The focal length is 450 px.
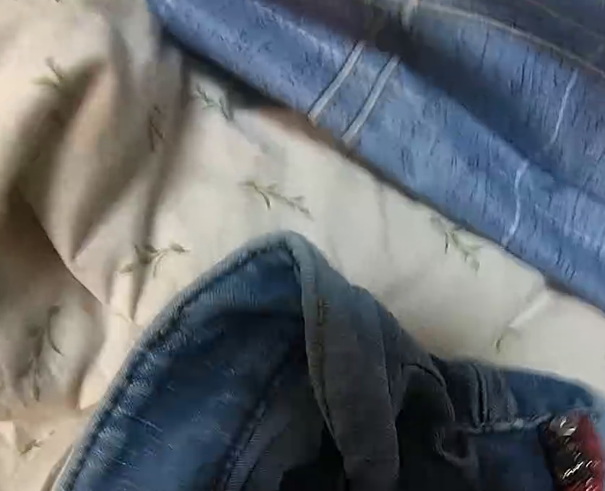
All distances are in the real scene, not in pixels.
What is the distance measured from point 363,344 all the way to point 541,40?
0.145 meters

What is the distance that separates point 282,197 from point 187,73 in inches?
2.67

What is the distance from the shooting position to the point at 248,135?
0.624ft

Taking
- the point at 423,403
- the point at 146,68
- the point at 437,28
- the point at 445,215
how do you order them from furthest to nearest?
the point at 445,215, the point at 437,28, the point at 146,68, the point at 423,403

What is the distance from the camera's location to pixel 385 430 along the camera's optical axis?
8.9cm

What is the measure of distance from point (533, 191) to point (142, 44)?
17.2 centimetres

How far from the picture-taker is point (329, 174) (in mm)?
186

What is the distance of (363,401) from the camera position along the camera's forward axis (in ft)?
0.300

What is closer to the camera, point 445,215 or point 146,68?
point 146,68

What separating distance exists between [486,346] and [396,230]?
6.0cm

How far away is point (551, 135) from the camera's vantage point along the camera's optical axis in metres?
0.176

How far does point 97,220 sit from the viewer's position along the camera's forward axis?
13.8cm

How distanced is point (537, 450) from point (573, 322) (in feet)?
0.268

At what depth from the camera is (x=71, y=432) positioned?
0.399ft

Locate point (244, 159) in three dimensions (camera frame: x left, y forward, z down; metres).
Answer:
(0.025, 0.182, -0.036)

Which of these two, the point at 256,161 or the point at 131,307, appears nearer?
the point at 131,307

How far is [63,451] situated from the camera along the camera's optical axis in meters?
0.118

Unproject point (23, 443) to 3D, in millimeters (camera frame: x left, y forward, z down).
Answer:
(94, 113, 59)

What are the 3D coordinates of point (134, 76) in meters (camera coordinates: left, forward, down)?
(0.055, 0.128, -0.055)

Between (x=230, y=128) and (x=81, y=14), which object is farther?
(x=230, y=128)

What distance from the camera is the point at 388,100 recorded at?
18.4 cm

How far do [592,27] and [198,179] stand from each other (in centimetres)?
17.0

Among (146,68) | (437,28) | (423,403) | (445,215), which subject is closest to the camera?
(423,403)
